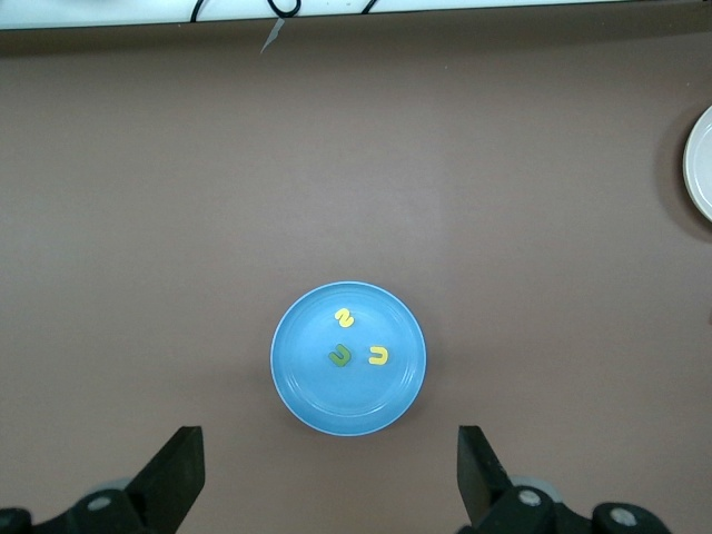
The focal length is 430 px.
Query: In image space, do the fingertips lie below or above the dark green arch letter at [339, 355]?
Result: Below
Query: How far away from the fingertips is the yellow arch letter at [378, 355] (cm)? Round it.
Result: Roughly 40 centimeters
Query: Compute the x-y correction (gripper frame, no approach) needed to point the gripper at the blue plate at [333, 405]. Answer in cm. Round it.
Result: 2 centimeters to the left, 15 centimeters down
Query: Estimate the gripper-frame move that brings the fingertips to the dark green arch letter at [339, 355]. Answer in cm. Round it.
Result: 2 centimeters to the left, 8 centimeters down, 39 centimeters forward
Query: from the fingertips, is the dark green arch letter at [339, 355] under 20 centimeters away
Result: Nope
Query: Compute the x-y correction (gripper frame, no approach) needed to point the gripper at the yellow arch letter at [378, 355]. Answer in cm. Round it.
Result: 3 centimeters to the right, 8 centimeters down
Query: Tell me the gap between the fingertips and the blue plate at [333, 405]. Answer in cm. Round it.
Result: Roughly 42 centimeters
